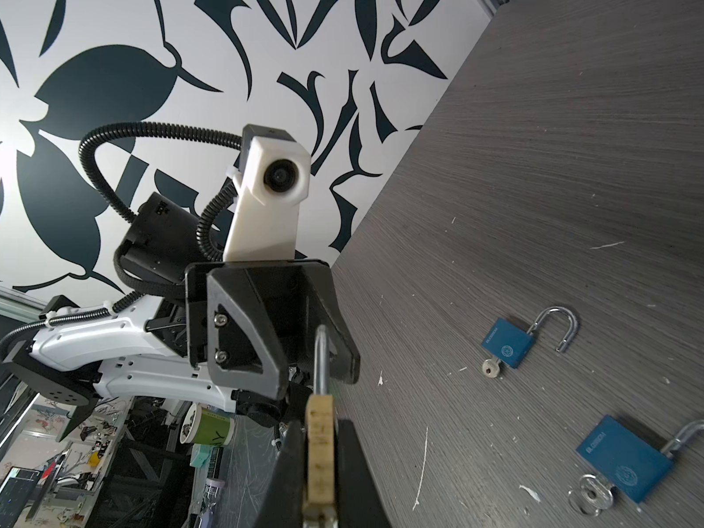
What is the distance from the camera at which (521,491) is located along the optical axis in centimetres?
26.6

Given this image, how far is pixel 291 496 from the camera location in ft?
0.206

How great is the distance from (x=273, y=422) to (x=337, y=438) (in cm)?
43.5

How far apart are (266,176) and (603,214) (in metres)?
0.324

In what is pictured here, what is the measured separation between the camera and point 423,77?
68.0cm

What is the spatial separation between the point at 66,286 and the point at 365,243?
66.0 centimetres

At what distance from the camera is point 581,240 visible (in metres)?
0.317

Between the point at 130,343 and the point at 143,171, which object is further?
the point at 143,171

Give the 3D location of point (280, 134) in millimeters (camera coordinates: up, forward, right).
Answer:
(70, 168, -43)

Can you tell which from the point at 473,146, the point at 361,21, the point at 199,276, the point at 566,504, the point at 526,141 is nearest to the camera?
the point at 199,276

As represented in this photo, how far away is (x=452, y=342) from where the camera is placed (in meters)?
0.374

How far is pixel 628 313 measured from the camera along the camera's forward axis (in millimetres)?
267

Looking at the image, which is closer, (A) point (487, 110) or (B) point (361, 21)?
(A) point (487, 110)

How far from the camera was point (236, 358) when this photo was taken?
0.167m

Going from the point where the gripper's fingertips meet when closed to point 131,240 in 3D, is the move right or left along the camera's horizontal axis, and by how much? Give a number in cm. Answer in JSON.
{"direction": "left", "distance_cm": 15.3}

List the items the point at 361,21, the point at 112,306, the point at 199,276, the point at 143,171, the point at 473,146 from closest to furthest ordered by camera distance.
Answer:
the point at 199,276 → the point at 112,306 → the point at 473,146 → the point at 143,171 → the point at 361,21

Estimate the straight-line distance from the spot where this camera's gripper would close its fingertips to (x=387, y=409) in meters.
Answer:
0.343

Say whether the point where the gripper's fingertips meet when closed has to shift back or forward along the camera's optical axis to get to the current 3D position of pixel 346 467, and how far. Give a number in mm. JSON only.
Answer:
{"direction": "back", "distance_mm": 21}

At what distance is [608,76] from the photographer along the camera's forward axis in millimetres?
374

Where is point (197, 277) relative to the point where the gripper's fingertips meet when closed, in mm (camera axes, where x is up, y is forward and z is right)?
(44, 82, -85)

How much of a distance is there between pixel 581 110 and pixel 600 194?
0.396 ft

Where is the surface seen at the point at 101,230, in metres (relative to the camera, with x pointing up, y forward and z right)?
(0.066, 0.569, -0.528)

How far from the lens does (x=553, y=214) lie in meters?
0.351

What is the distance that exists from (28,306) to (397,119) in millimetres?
909

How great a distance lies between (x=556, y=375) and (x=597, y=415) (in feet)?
0.120

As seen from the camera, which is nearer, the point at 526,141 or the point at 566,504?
the point at 566,504

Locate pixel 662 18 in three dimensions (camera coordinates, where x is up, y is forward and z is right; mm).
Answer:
(243, 357, 324)
